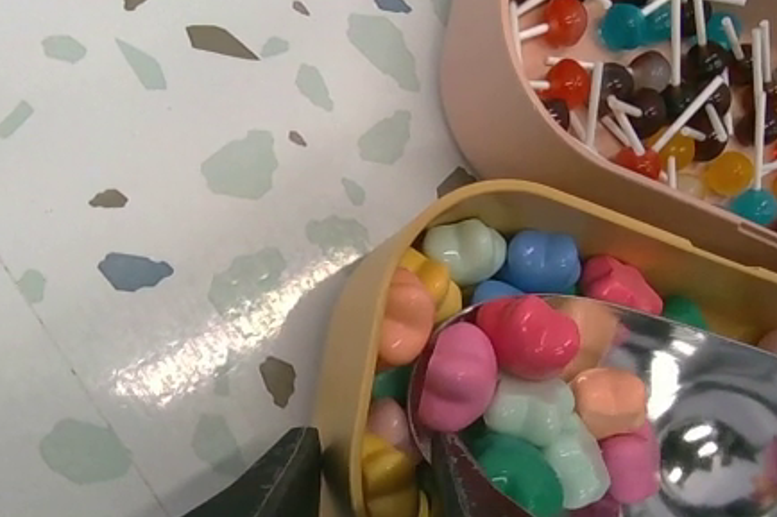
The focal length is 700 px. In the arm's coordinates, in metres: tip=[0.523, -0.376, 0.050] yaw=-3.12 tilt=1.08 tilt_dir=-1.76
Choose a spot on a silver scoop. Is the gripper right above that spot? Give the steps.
Silver scoop: at (749, 501)
Going straight down, the gripper lands at: (374, 444)
Gap right in the image ≈ 0.104 m
Gap up in the image ≈ -0.013 m
Image right, in the arm's axes = (cos(yaw), sin(yaw)) = (cos(-3.12), sin(-3.12)) = (-1.000, -0.022)
Image up, in the arm's axes = (-sin(yaw), cos(yaw)) = (0.022, -1.000)
Move = gap right · image right + gap up · image up = 0.104 · (-1.000, -0.022) + (-0.013) · (0.022, -1.000) = (-0.104, 0.011) m
Target = tip + move = (0.523, -0.376) + (-0.104, 0.011) = (0.419, -0.365) m
Distance to move = √((-0.104)² + 0.011²) = 0.105 m
Lined up (within 0.02 m)? 0.105 ≥ 0.02, so no
